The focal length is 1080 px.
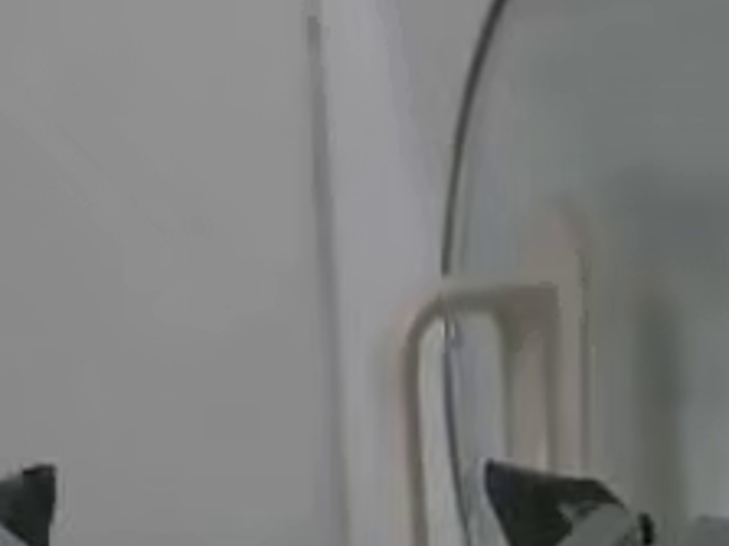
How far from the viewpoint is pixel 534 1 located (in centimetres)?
32.8

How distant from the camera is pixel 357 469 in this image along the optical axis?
0.575m

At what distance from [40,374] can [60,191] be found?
3.98 inches

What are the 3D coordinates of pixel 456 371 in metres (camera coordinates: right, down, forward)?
(0.033, 0.036, 0.413)

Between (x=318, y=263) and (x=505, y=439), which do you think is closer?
(x=505, y=439)

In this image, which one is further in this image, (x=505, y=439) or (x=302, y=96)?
(x=302, y=96)

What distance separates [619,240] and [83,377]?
0.371m

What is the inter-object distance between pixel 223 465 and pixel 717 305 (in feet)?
1.314

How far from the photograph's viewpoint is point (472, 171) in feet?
1.258

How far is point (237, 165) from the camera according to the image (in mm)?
593

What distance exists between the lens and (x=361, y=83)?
0.511 m

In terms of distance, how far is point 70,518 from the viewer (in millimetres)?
586

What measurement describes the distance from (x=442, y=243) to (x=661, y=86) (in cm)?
15.9

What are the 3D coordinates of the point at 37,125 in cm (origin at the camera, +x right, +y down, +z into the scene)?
(-17.8, -8.0, 56.2)

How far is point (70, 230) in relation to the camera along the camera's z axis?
57.2cm

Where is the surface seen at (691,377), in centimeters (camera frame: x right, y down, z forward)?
(7.5, 2.4, 26.5)

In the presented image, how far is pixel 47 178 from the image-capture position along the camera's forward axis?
0.566 meters

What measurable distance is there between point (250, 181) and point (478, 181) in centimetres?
24.1

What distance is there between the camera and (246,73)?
23.22 inches

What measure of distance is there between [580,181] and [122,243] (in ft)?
1.089
